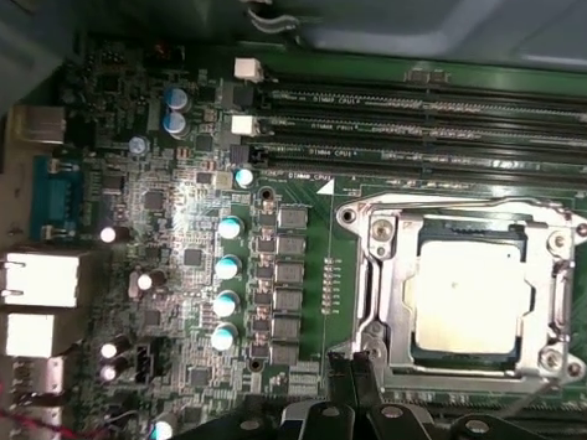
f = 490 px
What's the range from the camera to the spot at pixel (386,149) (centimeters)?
19.1
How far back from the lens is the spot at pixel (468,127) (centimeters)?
18.9
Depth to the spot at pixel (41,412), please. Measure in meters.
0.181
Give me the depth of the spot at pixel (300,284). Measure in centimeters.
19.3
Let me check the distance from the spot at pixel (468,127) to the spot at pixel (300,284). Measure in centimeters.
9.0
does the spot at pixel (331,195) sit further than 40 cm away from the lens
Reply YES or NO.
NO
